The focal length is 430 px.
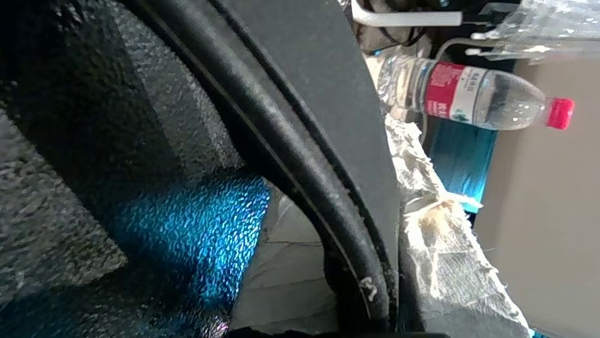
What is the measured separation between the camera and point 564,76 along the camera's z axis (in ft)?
1.658

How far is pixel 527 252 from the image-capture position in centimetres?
56.7

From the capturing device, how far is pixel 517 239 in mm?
569

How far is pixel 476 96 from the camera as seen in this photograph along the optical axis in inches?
16.98

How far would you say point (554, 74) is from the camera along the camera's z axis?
1.676ft

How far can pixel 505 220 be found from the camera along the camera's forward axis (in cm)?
57.2
